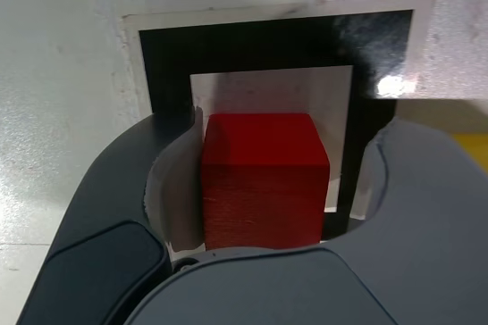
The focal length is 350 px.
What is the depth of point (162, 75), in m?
0.139
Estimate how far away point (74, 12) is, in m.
0.131
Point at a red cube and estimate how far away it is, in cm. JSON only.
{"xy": [265, 171], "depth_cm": 10.9}
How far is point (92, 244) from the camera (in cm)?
7.1
